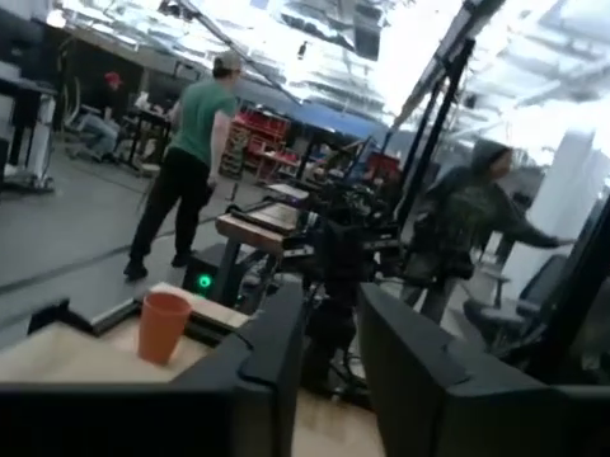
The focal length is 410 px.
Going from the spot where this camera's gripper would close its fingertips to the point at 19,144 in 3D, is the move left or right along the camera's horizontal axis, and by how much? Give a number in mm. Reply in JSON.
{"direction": "left", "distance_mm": 2702}

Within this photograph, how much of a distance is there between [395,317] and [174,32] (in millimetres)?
5646

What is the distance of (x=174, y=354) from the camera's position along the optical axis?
71.9 cm

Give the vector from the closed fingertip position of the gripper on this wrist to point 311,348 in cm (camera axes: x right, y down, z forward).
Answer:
(0.4, 20.7, 66.8)

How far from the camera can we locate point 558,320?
26.97 inches

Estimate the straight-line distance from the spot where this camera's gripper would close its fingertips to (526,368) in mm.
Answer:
747

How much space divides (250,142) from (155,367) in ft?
16.141

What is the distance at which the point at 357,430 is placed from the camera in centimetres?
67.9

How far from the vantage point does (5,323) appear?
2018 mm

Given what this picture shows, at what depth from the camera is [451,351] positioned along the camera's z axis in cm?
6.9

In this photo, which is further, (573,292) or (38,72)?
(38,72)

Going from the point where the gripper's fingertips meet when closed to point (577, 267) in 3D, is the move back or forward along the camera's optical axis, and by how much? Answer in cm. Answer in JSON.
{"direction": "forward", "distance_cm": 55.8}

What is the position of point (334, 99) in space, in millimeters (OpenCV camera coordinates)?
(355, -1549, 4962)

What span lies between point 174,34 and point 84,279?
11.531ft

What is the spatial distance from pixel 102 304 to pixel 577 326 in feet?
8.182

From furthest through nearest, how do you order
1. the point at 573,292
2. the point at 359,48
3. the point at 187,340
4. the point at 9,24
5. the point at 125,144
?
1. the point at 125,144
2. the point at 359,48
3. the point at 9,24
4. the point at 187,340
5. the point at 573,292

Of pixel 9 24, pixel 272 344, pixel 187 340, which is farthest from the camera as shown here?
pixel 9 24

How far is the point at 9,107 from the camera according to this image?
386.5cm

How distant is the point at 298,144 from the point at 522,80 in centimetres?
253.1

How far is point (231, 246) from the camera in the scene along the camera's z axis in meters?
2.032

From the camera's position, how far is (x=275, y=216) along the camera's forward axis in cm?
236.0

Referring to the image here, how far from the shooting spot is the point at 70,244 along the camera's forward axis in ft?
10.285

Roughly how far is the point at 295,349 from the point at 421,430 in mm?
25

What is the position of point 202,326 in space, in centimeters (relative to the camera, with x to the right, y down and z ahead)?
(-20.9, 20.1, 83.3)

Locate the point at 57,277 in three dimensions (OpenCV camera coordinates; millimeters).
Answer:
(-1601, 317, 2617)

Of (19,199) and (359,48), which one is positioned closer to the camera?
(19,199)

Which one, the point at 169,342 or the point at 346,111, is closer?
the point at 169,342
